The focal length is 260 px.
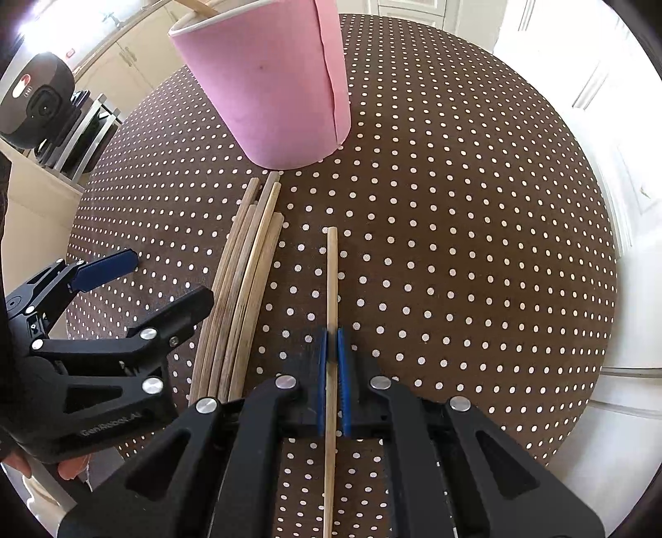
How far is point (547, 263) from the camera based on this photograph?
13.8 centimetres

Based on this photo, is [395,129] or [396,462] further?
[395,129]

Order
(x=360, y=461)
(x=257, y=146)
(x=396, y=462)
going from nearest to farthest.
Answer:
(x=396, y=462) → (x=360, y=461) → (x=257, y=146)

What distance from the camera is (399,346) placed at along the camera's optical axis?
0.140 m

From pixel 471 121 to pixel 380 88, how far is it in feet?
0.287

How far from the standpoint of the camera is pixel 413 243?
0.154 m

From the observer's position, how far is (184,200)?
185 mm

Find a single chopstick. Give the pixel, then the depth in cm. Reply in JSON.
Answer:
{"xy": [332, 282], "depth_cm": 14.7}

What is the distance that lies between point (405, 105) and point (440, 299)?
0.539 ft

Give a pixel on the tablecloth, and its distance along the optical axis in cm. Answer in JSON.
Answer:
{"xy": [455, 206], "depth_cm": 15.6}

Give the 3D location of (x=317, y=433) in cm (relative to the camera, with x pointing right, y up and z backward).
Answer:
(-0.5, -5.2, -7.4)

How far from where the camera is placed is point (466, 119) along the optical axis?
6.77 inches

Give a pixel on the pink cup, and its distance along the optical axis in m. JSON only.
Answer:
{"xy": [272, 86], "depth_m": 0.109}

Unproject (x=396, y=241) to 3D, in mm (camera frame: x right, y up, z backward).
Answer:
(39, 21, -155)

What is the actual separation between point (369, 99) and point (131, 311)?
275 millimetres

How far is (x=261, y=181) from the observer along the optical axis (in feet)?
0.584

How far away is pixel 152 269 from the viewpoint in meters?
0.174

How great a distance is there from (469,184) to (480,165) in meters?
0.024

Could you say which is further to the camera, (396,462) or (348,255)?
(348,255)

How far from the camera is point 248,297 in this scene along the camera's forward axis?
150 mm
